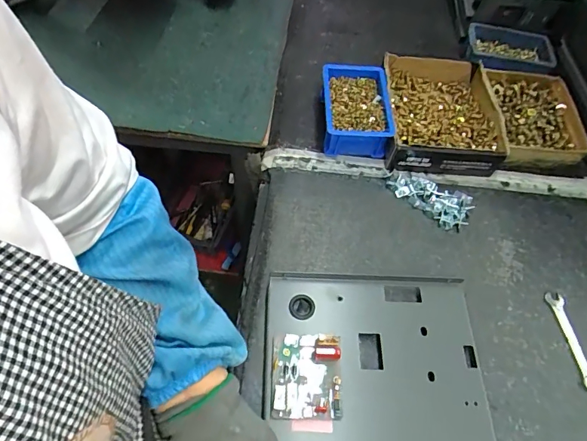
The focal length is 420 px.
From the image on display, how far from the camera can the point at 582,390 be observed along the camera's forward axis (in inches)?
19.38

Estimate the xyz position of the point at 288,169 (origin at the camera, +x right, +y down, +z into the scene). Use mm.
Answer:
(-7, -73, 605)

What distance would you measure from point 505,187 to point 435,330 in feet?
0.918

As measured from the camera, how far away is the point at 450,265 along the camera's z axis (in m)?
0.557

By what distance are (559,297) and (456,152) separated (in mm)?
233

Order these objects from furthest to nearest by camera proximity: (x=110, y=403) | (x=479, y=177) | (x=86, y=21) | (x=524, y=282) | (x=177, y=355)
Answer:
(x=86, y=21), (x=479, y=177), (x=524, y=282), (x=177, y=355), (x=110, y=403)

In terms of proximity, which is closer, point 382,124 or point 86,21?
point 382,124

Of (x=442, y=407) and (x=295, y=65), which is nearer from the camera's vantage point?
(x=442, y=407)

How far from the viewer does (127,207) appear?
12.88 inches

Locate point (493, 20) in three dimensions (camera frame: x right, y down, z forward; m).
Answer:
(0.383, -0.381, 0.810)

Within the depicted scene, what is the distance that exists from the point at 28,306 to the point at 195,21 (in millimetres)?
696

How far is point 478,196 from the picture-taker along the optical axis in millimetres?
620

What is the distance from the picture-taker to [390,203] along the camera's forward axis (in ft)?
1.955

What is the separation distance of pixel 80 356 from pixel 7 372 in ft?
0.116

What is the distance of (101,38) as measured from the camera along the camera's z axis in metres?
0.747

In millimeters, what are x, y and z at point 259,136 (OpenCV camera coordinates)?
(-52, -127, 640)

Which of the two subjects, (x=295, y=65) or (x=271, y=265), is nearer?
(x=271, y=265)

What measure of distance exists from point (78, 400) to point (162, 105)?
550 mm

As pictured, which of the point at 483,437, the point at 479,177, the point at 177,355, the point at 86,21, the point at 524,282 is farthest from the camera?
the point at 86,21

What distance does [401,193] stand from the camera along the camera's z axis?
1.968 ft

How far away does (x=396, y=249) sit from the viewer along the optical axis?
0.561 meters

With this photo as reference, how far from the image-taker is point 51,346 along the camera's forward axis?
0.578ft

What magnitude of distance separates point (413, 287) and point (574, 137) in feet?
1.289
